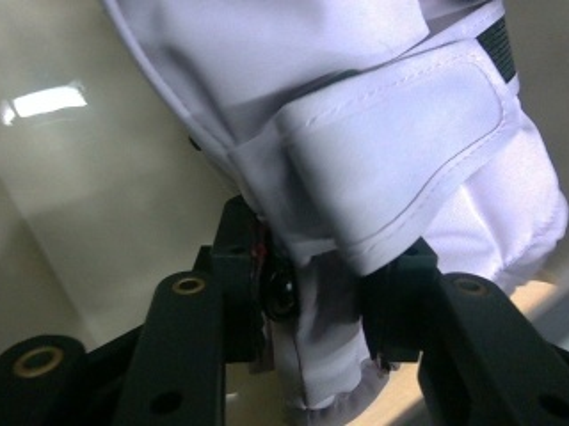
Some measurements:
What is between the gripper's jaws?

The gripper is holding part of a pale lavender-white fabric item.

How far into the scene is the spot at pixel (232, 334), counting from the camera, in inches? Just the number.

3.0

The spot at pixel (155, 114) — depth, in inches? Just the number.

6.4

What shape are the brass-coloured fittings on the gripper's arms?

round rings

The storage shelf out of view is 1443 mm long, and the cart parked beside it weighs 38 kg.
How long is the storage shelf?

1443 mm

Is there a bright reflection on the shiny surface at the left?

Yes, a bright patch of light is reflected there.

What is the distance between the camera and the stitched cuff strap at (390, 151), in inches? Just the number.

2.9

